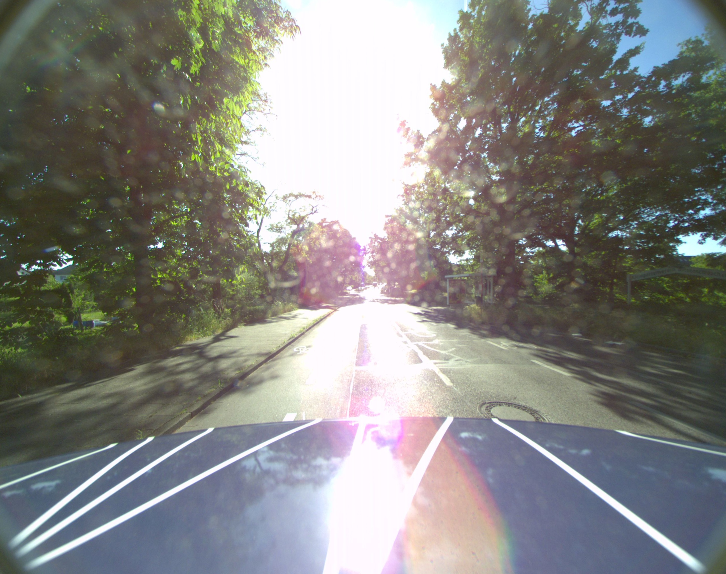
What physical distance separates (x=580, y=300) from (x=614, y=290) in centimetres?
284

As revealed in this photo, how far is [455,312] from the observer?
16.7 m

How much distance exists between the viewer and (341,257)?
134 ft

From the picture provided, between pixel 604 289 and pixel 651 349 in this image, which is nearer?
pixel 651 349

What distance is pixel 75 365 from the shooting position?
15.6 ft

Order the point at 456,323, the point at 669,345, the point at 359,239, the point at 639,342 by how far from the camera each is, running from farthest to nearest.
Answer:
the point at 359,239, the point at 456,323, the point at 639,342, the point at 669,345

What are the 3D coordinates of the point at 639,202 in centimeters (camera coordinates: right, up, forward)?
(836, 264, 776)

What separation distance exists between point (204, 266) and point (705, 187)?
67.9 ft

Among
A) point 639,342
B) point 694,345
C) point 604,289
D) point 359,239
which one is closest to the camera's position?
point 694,345

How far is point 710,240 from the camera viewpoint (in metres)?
9.17

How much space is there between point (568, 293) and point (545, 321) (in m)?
12.0

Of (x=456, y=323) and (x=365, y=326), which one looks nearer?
(x=365, y=326)

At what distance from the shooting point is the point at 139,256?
7.51 m

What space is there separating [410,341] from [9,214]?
393 inches

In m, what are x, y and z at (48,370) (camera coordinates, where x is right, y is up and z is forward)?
(-5.35, -1.37, 4.32)

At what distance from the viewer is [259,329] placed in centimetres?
1034

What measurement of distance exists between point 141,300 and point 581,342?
43.9 ft

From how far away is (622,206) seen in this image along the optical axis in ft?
46.7

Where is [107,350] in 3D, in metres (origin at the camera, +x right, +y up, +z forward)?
(-5.67, -1.33, 5.62)

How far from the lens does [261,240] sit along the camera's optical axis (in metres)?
18.8

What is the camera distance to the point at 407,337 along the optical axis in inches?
345

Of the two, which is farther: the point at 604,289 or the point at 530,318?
the point at 604,289

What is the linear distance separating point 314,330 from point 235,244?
487cm
